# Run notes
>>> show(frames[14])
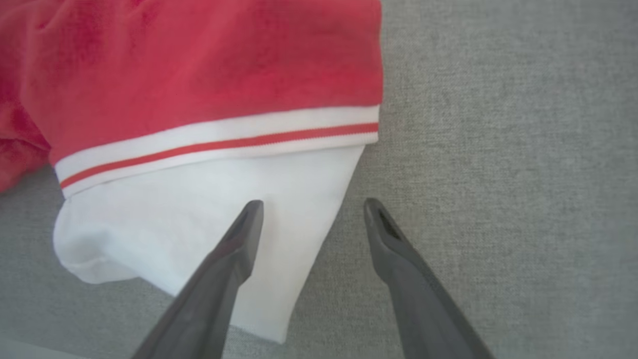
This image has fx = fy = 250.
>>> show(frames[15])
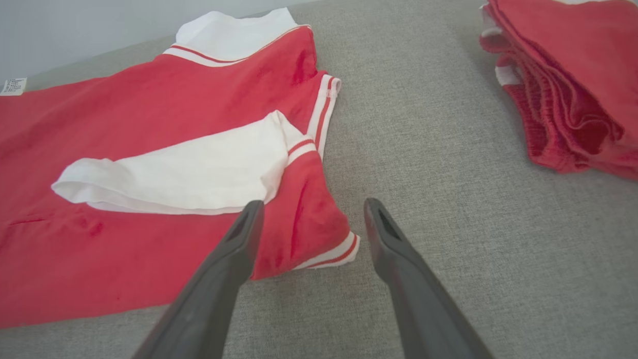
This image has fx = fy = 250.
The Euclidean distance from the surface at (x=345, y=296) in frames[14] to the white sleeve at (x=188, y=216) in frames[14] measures 0.079 meters.
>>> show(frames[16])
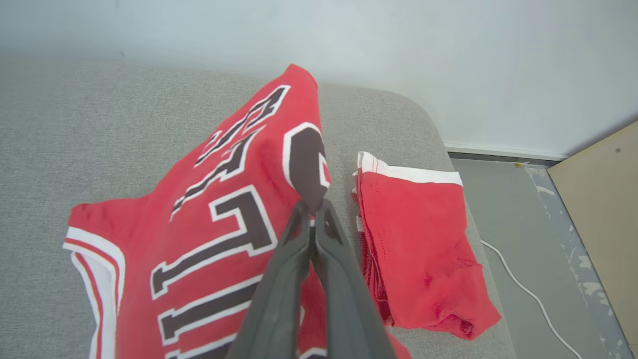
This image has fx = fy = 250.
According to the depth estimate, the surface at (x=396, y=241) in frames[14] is 0.082 meters from the camera.
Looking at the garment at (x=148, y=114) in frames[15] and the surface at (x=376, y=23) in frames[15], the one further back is the surface at (x=376, y=23) in frames[15].
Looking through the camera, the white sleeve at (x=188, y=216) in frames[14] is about 0.115 meters away.
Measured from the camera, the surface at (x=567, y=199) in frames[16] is 0.870 meters away.
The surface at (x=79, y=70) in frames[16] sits 0.302 meters from the camera.
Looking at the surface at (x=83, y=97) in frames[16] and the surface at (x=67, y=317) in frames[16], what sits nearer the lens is the surface at (x=67, y=317) in frames[16].
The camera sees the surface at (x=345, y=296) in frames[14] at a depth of 0.103 meters.
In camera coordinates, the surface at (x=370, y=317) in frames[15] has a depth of 0.132 meters.
